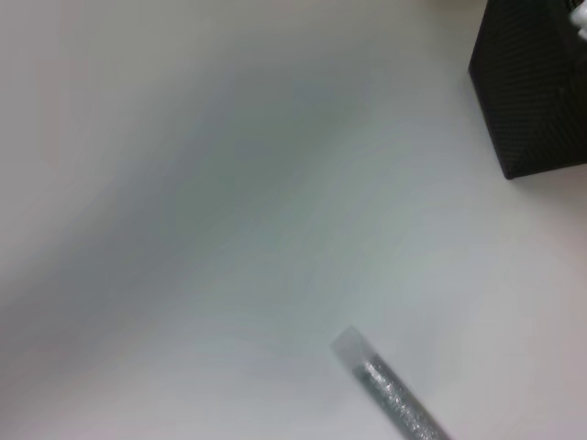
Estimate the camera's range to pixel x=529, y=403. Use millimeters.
247 mm
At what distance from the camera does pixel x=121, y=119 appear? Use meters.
0.325 m
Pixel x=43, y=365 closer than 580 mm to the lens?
yes
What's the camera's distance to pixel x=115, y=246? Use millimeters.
296 mm
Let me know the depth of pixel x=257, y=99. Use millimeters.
320 mm
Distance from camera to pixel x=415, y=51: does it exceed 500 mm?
no
